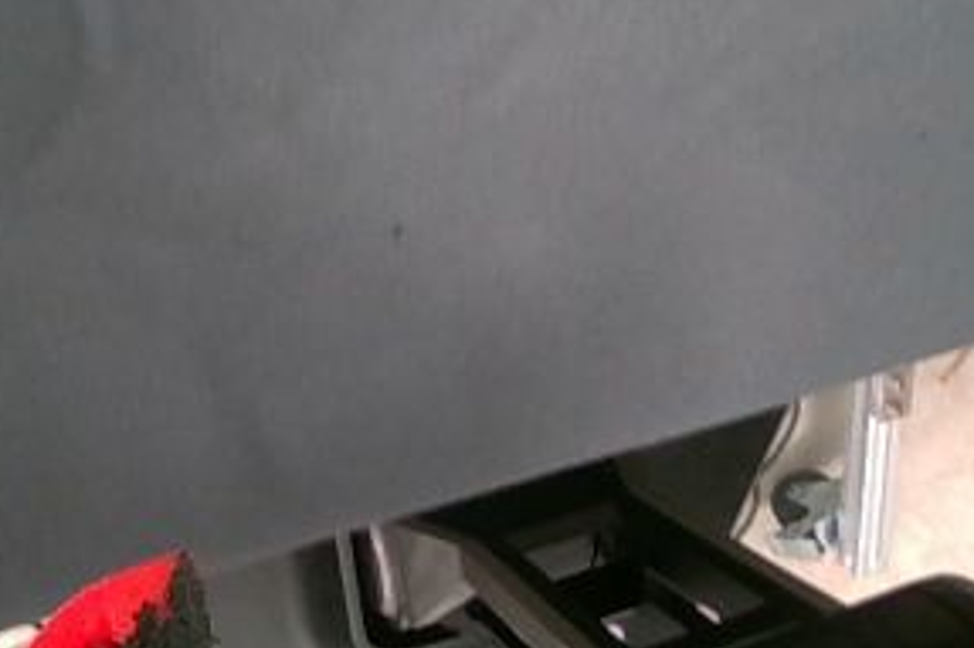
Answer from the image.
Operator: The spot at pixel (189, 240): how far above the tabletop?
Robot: It's 0 millimeters up.
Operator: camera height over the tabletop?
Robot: It's 144 millimeters up.
